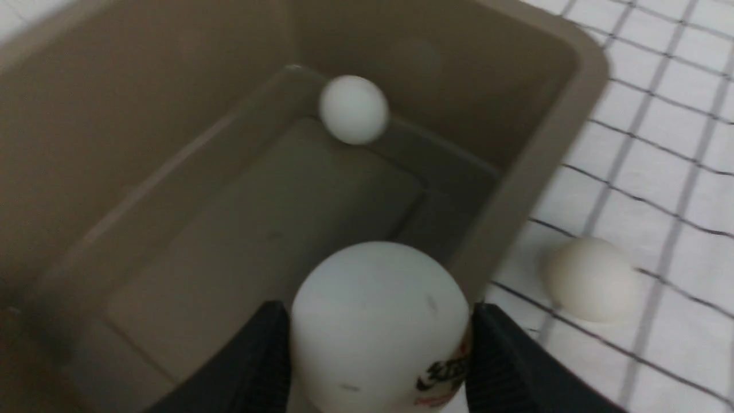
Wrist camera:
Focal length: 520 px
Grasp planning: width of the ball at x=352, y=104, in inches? 1.7in
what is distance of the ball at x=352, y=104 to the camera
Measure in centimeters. 30.5cm
